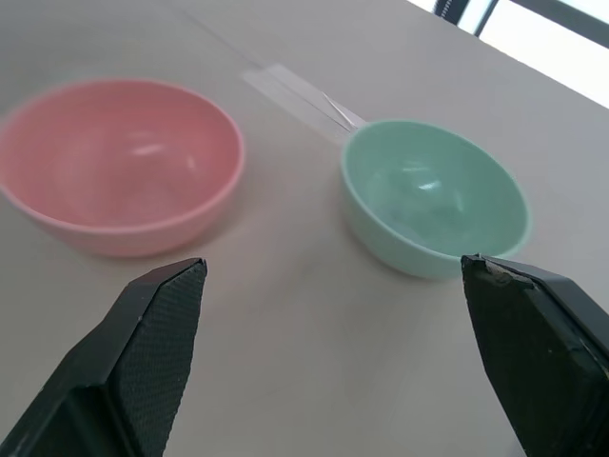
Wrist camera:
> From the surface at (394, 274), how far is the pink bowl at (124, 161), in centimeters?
~21.2 centimeters.
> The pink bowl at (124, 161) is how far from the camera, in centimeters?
~26.9 centimeters.
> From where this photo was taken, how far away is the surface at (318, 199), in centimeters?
~30.3 centimeters.
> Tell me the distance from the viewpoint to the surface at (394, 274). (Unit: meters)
~0.274 meters.
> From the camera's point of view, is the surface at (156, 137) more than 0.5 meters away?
Nope.
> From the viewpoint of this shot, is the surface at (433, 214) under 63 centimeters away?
Yep.
